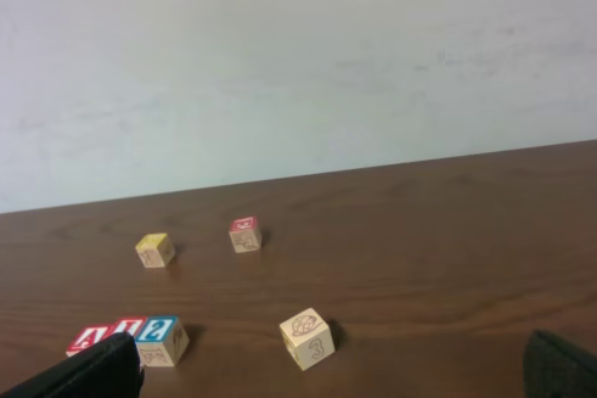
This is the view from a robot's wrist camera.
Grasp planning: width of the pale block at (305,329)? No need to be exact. 4cm
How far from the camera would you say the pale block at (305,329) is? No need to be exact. 30cm
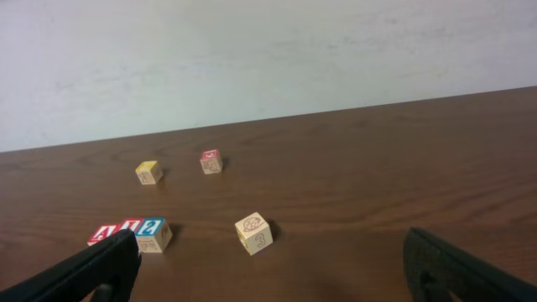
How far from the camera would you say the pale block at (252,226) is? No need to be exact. 30cm
